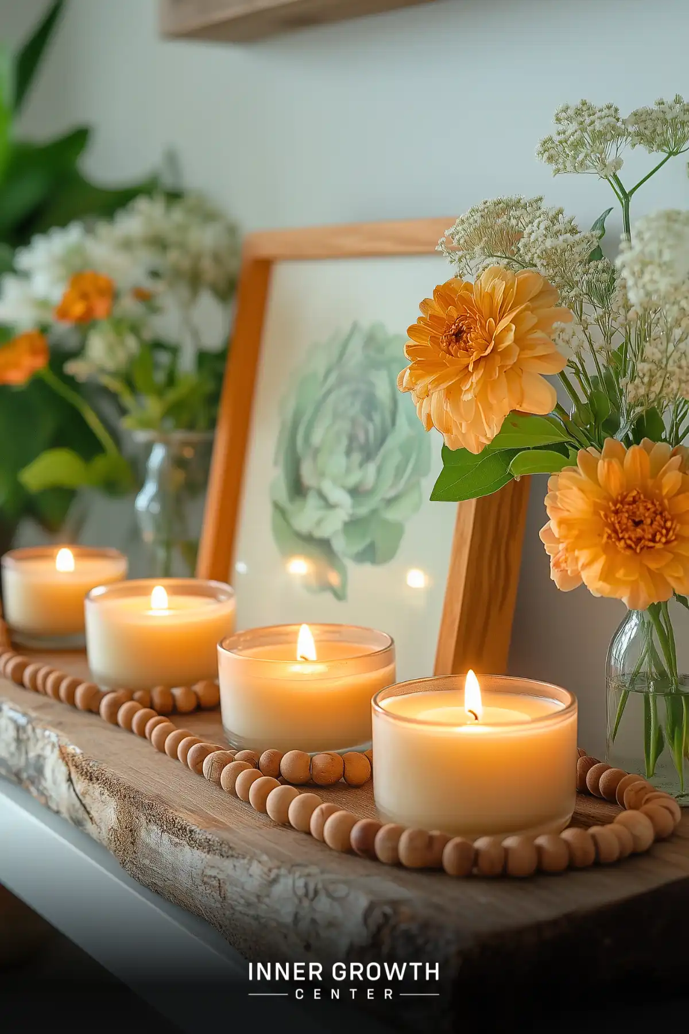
Q1. What is the depth separation between the clear glass candle holder at (x=475, y=756) and the clear glass vase at (x=171, y=498), the farther of the two?
A1. Looks like 14.3 inches.

Q2. What is the depth separation between the orange chrysanthemum flower at (x=483, y=355) and the framed botanical print at (x=350, y=458), the farther of the two?
A2. Looks like 8.4 inches.

Q3. What is the depth separation between pixel (x=510, y=46) and pixel (x=55, y=397), the farther of the two?
A3. Looks like 12.9 inches.

Q4. At what distance from the camera does pixel (x=688, y=637) appear?
A4. Close to 29.9 inches.

Q5. distance camera pixel (x=286, y=832)
A5. Pixel (x=286, y=832) sits about 27.4 inches away.

Q6. Compute the norm of the vector from the framed botanical print at (x=350, y=458) to the clear glass candle holder at (x=475, y=756).
A6. Straight line: 10.2 inches.

